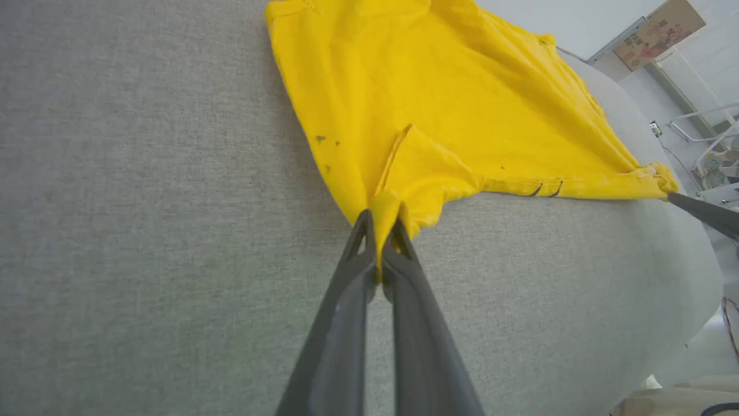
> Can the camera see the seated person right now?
no
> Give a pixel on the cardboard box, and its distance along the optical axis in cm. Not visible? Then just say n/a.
(658, 32), 198.6 centimeters
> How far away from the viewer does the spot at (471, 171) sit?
20.7 centimeters
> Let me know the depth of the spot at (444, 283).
17.1 centimeters
